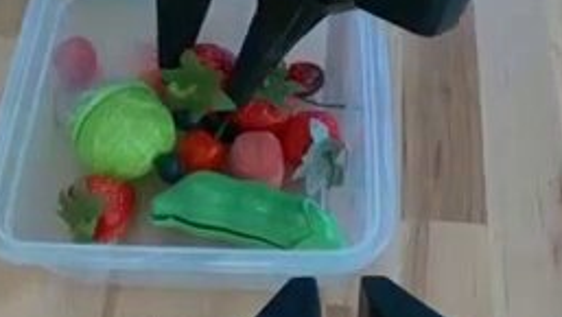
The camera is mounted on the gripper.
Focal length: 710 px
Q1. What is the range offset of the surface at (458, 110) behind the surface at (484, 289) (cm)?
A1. about 5.7 cm

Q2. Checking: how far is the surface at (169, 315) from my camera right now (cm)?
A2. about 32.7 cm

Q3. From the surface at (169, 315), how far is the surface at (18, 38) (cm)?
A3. about 19.7 cm

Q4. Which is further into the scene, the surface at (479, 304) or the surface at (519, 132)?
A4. the surface at (519, 132)

